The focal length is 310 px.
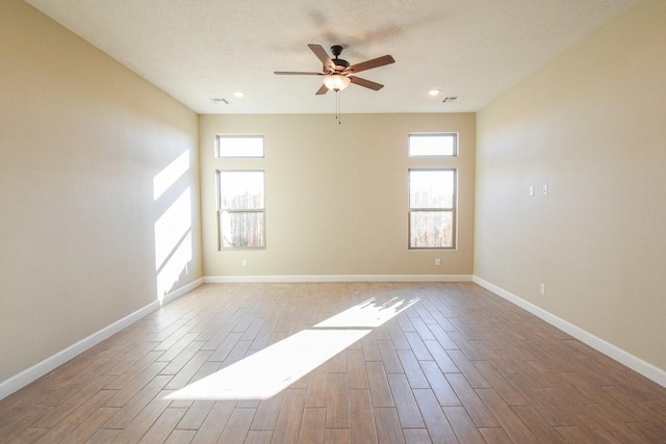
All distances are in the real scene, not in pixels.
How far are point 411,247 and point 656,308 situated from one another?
3.41 metres

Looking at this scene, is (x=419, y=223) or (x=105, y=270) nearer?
(x=105, y=270)

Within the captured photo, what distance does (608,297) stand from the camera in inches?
111

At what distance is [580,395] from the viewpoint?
2.19 meters

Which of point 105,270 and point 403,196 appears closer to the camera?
point 105,270

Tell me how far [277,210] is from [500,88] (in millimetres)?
3902

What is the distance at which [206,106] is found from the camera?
5039 mm

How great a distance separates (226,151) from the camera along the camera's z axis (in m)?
5.62

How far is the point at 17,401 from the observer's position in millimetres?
2160

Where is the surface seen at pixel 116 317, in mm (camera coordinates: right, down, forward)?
(-2345, 1035, 3373)

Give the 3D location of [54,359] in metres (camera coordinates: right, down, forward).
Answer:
(-2.34, 1.15, 2.62)

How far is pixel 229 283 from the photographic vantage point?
554 cm

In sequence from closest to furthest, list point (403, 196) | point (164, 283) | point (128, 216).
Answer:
point (128, 216) < point (164, 283) < point (403, 196)

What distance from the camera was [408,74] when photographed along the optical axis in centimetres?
383

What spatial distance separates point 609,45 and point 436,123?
2.81m

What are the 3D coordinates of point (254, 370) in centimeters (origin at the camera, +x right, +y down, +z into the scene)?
(-65, 122, 256)

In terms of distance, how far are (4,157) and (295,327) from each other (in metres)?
2.85

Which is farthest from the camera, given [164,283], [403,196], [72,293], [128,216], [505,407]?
[403,196]

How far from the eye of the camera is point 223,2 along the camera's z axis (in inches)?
98.0

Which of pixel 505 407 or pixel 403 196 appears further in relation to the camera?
pixel 403 196

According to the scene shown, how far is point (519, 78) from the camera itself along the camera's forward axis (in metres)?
4.00

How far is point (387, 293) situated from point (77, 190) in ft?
13.2

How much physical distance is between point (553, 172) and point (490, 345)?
6.80ft
